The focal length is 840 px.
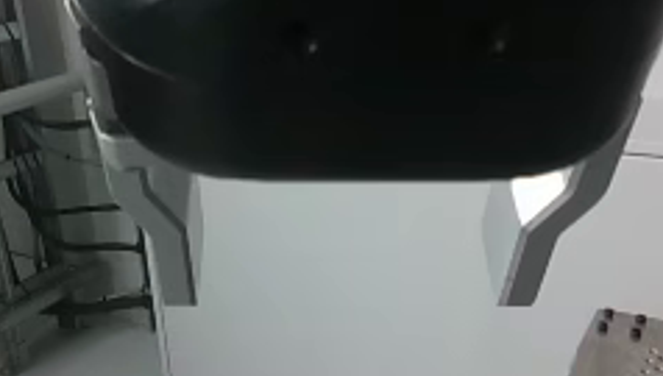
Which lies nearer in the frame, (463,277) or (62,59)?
(463,277)

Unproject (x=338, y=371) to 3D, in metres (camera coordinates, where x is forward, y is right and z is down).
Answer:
(1.656, 0.014, 0.364)

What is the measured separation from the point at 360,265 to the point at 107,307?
2.817ft

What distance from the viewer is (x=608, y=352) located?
2.610 ft

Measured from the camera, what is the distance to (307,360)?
1.68 metres

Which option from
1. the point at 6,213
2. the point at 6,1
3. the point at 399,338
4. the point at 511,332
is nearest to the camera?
the point at 511,332

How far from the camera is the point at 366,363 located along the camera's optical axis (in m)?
1.62

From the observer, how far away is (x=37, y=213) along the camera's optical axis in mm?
2032

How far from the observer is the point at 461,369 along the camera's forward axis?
1.52m

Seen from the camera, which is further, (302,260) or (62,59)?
(62,59)

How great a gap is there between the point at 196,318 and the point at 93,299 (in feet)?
1.60

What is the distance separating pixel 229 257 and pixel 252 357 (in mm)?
229

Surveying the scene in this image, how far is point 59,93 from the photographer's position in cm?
189.3

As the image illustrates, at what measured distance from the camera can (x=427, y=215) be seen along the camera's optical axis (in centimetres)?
144.5

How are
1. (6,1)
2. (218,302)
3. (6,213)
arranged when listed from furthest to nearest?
(6,213)
(6,1)
(218,302)

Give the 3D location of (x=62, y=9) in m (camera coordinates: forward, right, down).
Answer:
(1.956, -0.620, -0.410)

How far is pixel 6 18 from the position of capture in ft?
6.17

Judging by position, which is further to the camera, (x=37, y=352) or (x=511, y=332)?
(x=37, y=352)

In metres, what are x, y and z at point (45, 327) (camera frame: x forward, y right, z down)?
(2.128, -0.735, 0.358)

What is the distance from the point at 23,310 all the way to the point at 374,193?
1.00 meters

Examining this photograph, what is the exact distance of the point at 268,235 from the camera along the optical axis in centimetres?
162.0

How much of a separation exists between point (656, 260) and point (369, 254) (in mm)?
477

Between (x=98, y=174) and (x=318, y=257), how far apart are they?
707 mm
